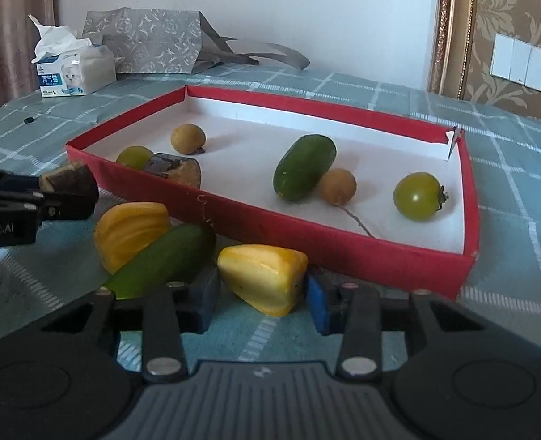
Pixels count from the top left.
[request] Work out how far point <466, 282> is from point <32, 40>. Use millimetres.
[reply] 1343
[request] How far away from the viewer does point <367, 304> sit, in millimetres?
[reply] 85
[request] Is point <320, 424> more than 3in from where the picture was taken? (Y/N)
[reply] N
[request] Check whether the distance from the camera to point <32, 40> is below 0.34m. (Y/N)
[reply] N
